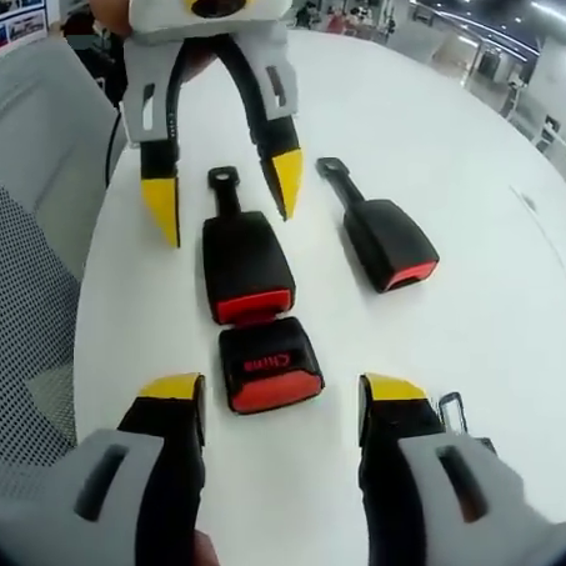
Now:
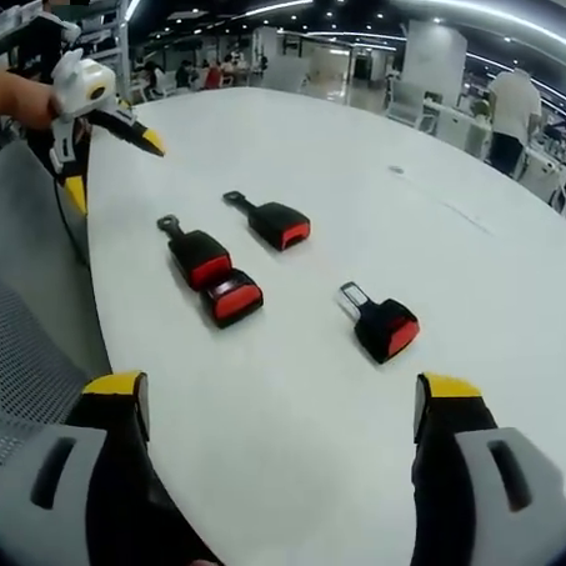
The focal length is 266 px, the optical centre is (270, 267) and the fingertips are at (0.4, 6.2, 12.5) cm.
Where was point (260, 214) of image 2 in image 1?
[366, 215]
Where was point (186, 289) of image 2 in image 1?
[206, 313]
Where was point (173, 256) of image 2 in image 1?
[201, 250]
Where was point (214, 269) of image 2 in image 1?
[258, 306]
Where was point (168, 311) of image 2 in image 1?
[170, 343]
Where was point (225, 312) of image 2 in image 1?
[249, 408]
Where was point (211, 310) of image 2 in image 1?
[229, 389]
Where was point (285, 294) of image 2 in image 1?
[359, 372]
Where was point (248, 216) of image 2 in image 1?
[346, 209]
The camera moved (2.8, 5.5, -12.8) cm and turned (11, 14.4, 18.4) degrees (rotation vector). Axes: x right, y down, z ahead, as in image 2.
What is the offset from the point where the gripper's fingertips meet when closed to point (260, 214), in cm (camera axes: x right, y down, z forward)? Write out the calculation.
Same point in image 1: (366, 215)
Lens distortion: small
With the camera's turn undone = (366, 215) rotated by (-11, -14.4, -18.4) degrees = (283, 252)
Shift in y = 252 − 214 = 38 px
Pixels from centre = 252 − 267 = -15 px
Depth = (focal length × move down − pixels from centre × move ahead) / shift = (266 × 5.5 − (-15) × (-12.8)) / 38 = (1463 − 192) / 38 = 1271 / 38 = 33.4 cm
Right of the camera ≈ -1.3 cm
Down from the camera ≈ -6.8 cm
Offset = (right, down, depth) − fingertips = (-1.3, -6.8, 33.4) − (0.4, 6.2, 12.5) = (-1.7, -13.0, 20.9) cm
Between the fingers? no
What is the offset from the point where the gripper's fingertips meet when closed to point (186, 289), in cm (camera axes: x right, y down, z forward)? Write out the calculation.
Same point in image 1: (206, 313)
Lens distortion: small
With the camera's turn undone = (206, 313) rotated by (-11, -14.4, -18.4) degrees = (154, 408)
Shift in y = 408 − 289 = 119 px
Pixels from centre = 408 − 267 = 141 px
Depth = (focal length × move down − pixels from centre × move ahead) / shift = (266 × 5.5 − 141 × (-12.8)) / 119 = (1463 − (-1804.8)) / 119 = 3267.8 / 119 = 27.5 cm
Right of the camera ≈ -9.0 cm
Down from the camera ≈ 2.3 cm
Offset = (right, down, depth) − fingertips = (-9.0, 2.3, 27.5) − (0.4, 6.2, 12.5) = (-9.4, -3.9, 15.0) cm
Between the fingers? no
